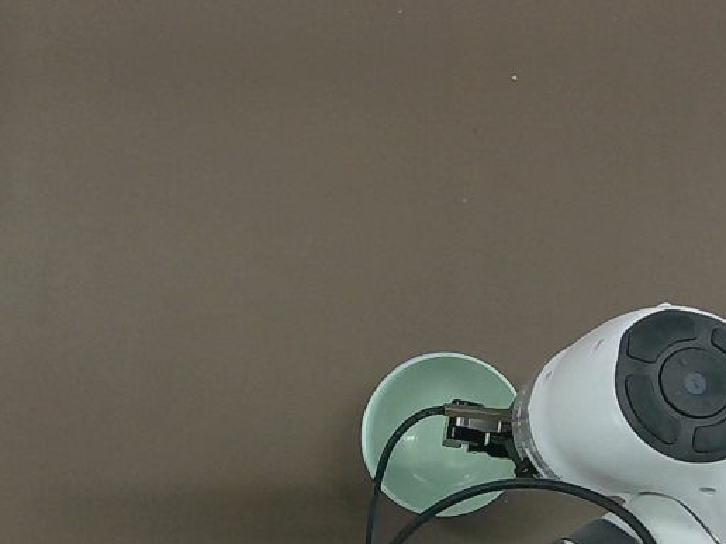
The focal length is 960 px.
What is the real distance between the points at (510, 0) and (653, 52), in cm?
14.1
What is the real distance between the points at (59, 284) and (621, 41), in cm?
55.5
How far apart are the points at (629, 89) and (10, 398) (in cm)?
62.0
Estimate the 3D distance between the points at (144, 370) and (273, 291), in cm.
13.3
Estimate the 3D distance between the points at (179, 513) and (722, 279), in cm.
52.5
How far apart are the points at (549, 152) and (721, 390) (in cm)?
50.3
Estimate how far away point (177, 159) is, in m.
0.88
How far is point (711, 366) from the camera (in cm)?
41.9
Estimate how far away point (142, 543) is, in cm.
84.1
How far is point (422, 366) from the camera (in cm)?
81.1
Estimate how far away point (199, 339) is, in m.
0.86
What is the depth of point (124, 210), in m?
0.88
